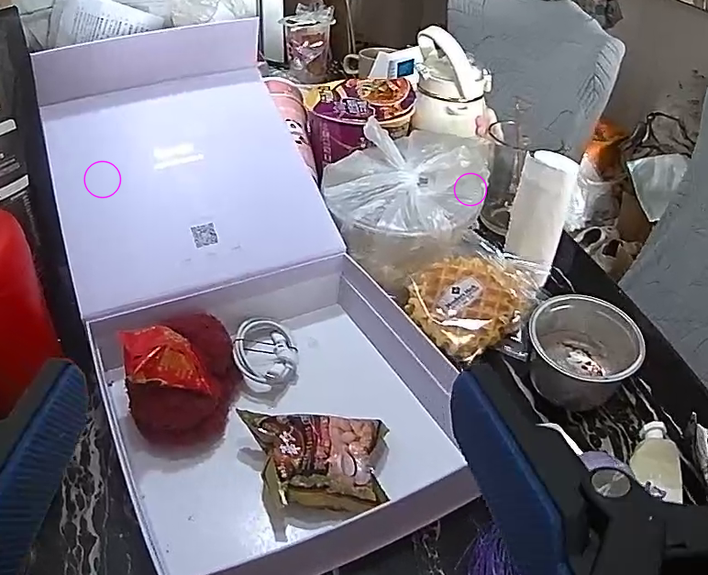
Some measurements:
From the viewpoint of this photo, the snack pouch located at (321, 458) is 13 inches away.
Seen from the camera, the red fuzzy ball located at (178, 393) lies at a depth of 14 inches.
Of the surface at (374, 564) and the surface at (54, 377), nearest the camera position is the surface at (54, 377).
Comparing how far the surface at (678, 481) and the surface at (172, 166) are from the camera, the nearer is the surface at (678, 481).
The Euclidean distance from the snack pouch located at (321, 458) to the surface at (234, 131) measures 12 inches.
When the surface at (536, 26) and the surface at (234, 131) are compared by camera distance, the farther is the surface at (536, 26).
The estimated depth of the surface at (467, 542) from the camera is 13 inches.
